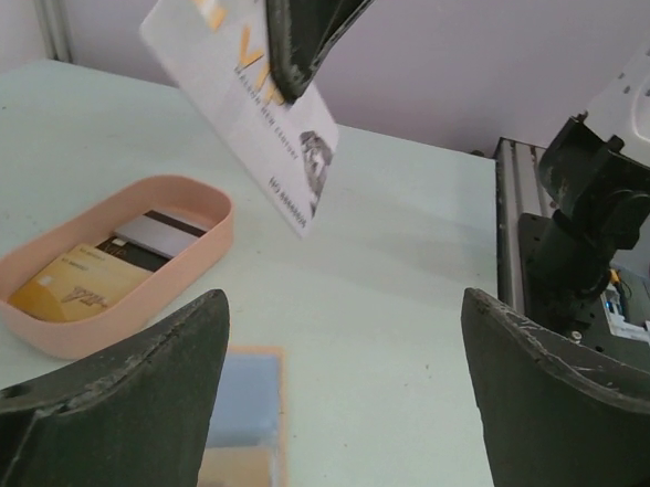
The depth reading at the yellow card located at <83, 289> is 0.359m.
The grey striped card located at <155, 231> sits 0.426m from the camera.
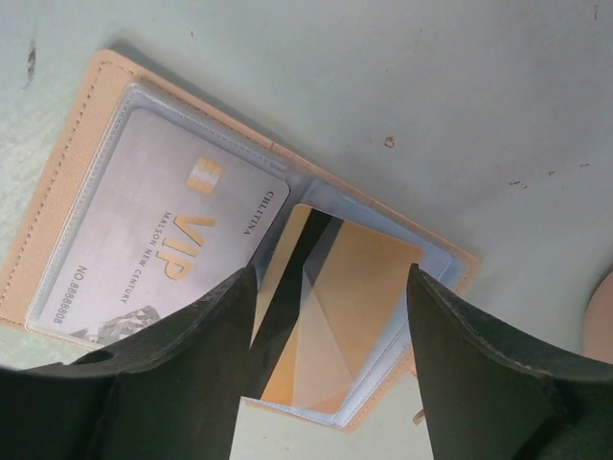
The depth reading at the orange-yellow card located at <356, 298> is 0.166m.
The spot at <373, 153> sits 0.151m from the camera.
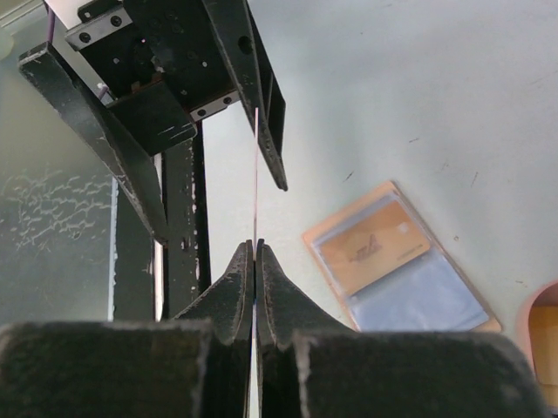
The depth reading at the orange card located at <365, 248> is 0.355m.
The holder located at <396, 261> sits 0.344m from the camera.
